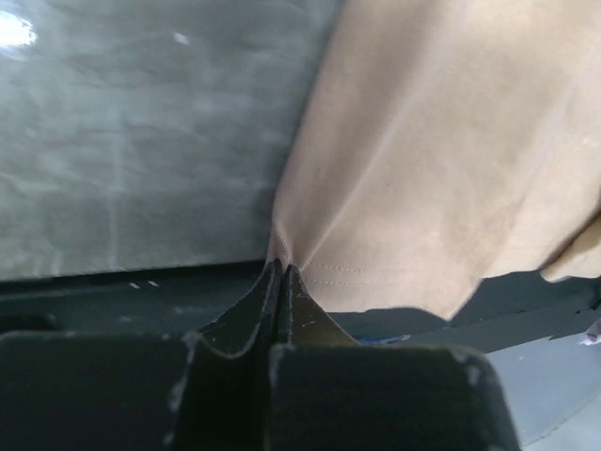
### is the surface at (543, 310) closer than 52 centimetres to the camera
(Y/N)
Y

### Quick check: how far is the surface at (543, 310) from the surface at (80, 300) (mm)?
332 millimetres

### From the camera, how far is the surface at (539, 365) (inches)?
16.0 inches

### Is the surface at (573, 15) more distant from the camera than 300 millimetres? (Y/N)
N

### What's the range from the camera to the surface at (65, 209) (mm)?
113 millimetres

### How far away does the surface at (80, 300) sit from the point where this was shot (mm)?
134 millimetres

